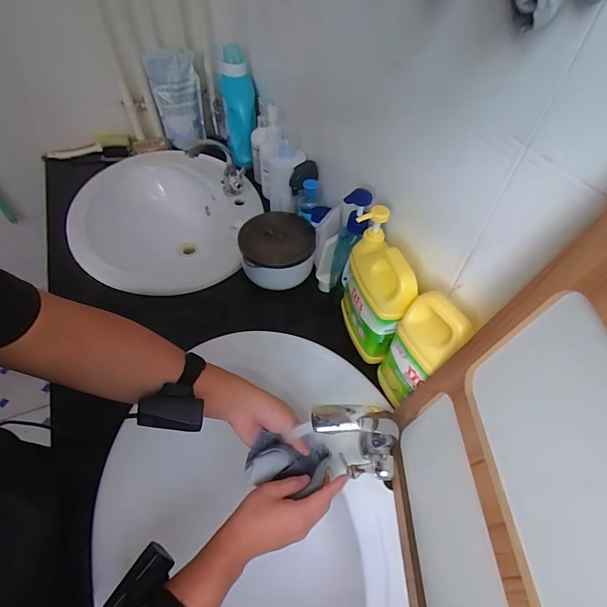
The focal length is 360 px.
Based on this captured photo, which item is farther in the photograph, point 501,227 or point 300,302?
point 300,302

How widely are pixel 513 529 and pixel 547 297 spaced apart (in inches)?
7.94

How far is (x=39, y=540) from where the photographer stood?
450 millimetres

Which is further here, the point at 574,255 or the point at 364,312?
the point at 364,312

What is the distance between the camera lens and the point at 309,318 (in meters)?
0.760

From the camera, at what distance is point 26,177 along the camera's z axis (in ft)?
3.636

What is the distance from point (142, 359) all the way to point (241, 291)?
0.395 m

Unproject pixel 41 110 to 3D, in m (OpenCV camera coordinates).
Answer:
(-0.756, -0.556, 1.051)

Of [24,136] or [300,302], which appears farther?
[24,136]

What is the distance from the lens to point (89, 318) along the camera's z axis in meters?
0.391

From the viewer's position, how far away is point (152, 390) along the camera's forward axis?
1.374 ft

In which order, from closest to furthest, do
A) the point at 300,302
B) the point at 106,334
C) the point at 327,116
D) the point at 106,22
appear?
the point at 106,334, the point at 300,302, the point at 106,22, the point at 327,116

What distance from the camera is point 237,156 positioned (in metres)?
1.065

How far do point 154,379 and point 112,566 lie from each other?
33.3 cm

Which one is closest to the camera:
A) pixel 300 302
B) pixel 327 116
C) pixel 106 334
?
pixel 106 334

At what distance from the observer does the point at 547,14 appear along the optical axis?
0.266m

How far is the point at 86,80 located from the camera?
105.6 cm

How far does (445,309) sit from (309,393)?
0.269 metres

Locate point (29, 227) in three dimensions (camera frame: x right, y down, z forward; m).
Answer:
(-0.922, -0.255, 1.230)

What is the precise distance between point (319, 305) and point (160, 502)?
460 mm

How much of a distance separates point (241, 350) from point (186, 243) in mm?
528

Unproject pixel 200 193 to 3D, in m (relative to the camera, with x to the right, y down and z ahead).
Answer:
(-0.287, -0.308, 1.020)

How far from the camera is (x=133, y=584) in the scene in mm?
381
